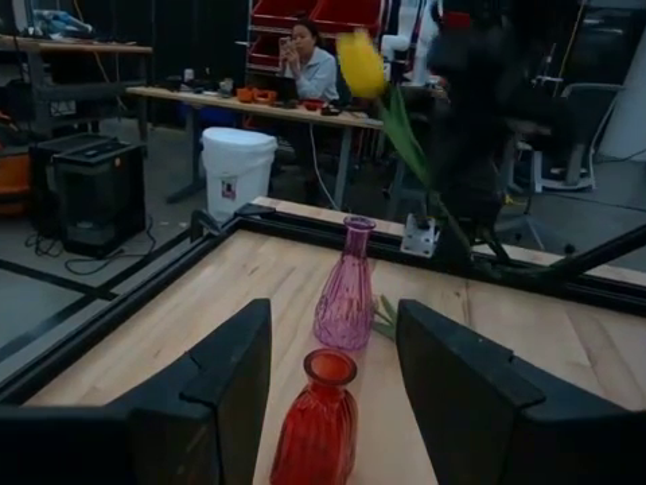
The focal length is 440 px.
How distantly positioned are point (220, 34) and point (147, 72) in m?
0.73

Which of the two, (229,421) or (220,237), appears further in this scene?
(220,237)

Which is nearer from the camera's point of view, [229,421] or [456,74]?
[229,421]

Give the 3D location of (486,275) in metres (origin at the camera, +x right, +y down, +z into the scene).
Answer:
(0.254, 0.052, 0.694)

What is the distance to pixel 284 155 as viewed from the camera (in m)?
3.50

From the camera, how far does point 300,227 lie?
0.78m

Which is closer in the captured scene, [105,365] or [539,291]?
[105,365]

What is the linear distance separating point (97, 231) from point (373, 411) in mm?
2256

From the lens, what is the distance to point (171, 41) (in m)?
3.86

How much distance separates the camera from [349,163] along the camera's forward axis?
3.14 meters

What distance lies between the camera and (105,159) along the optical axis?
2.16 meters

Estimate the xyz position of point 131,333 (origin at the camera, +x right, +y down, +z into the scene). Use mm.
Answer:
(-215, 101, 474)

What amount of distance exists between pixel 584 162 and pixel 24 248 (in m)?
3.46

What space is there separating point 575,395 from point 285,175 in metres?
3.61

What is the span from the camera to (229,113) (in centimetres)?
312.0

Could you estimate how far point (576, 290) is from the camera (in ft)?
2.20

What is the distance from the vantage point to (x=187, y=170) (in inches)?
147.61

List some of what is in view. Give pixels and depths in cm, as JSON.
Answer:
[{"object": "red vase", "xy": [314, 434], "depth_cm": 30.5}]
